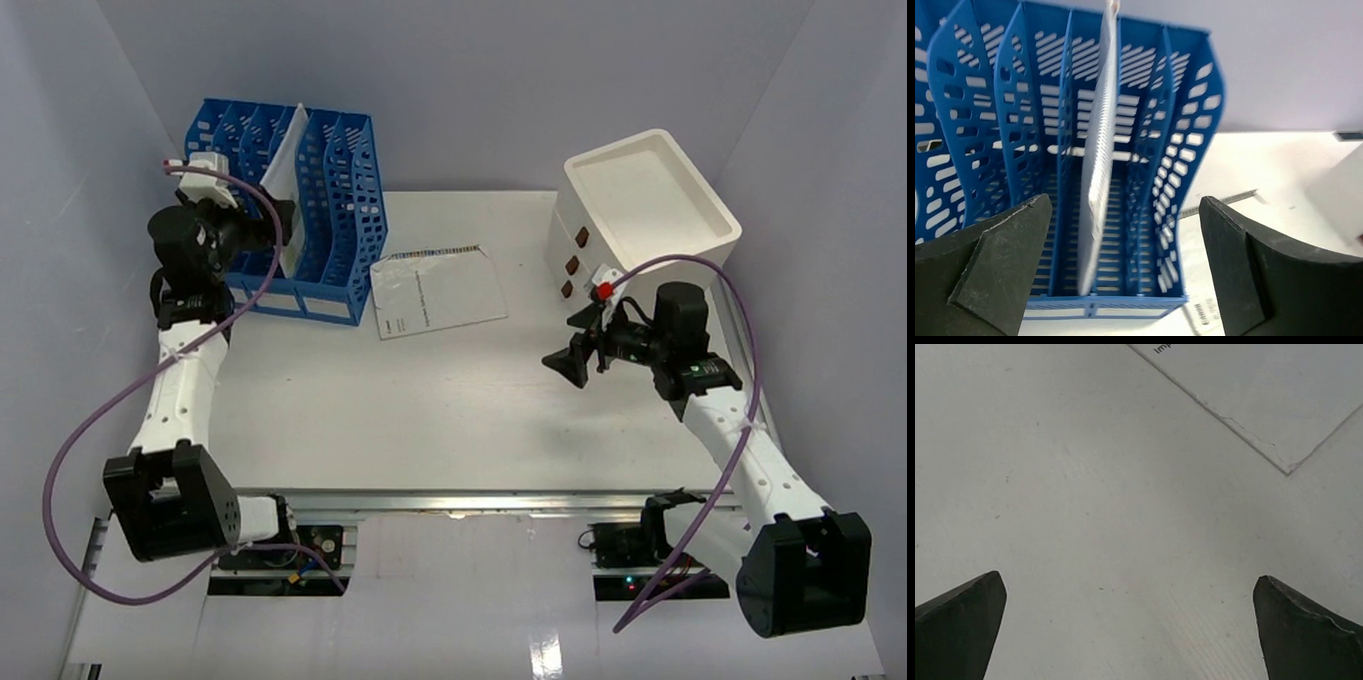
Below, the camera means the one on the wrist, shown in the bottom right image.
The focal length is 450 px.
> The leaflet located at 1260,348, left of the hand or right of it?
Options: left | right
right
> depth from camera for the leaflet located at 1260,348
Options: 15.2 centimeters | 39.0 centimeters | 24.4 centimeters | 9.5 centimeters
39.0 centimeters
